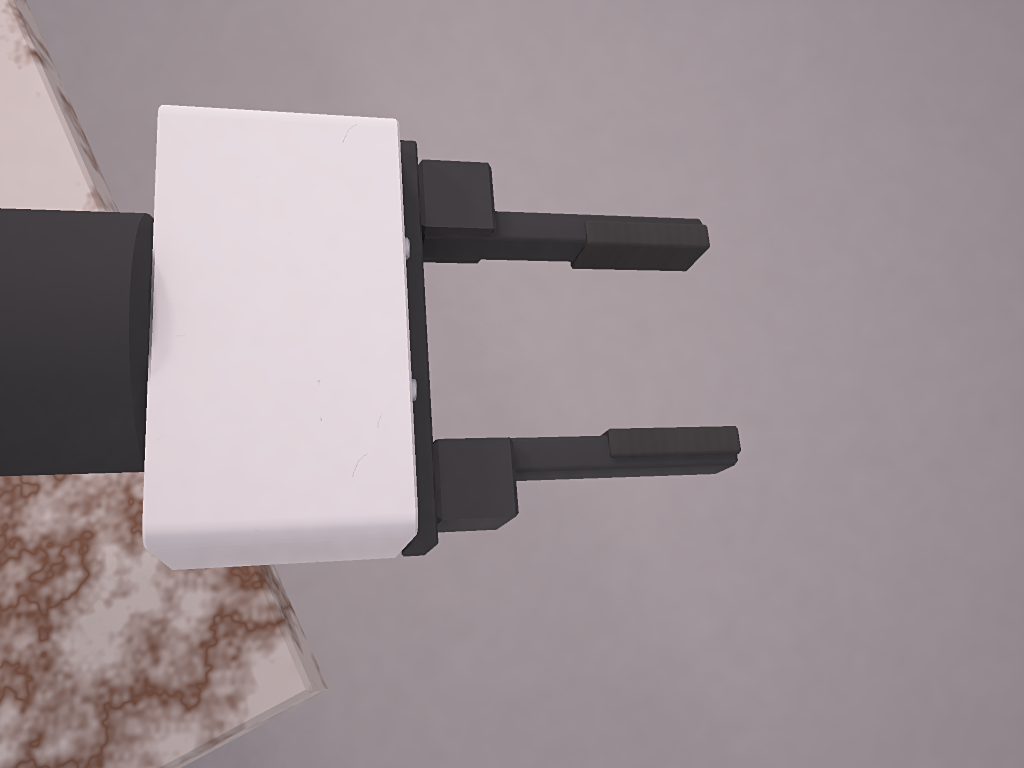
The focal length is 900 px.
Tell me how far into the scene the spot at (701,432) sits, measured from the camera.
about 8.7 in
How far does the spot at (409,152) lie from the point of view of this shot?
about 8.8 in
Let me know the depth of the spot at (72,29).
about 52.7 in
From the spot at (701,432), how far is the spot at (470,559)?
about 36.2 in
